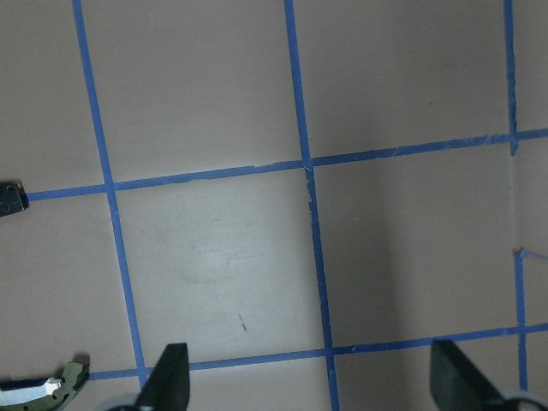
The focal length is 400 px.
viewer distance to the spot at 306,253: 19.1 inches
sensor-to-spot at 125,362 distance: 20.0 inches
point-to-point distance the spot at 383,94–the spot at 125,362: 18.1 inches
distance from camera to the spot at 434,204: 18.7 inches
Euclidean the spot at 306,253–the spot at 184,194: 6.4 inches
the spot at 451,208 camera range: 18.7 inches
